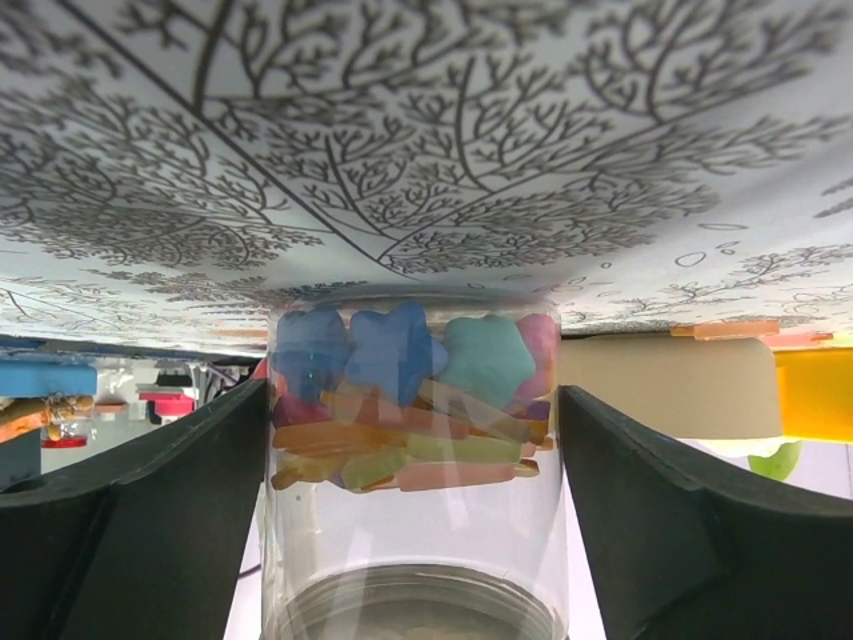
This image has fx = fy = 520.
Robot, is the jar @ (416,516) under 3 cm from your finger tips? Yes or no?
No.
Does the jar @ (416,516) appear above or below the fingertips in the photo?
Below.
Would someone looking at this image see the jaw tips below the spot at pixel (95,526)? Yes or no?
No.
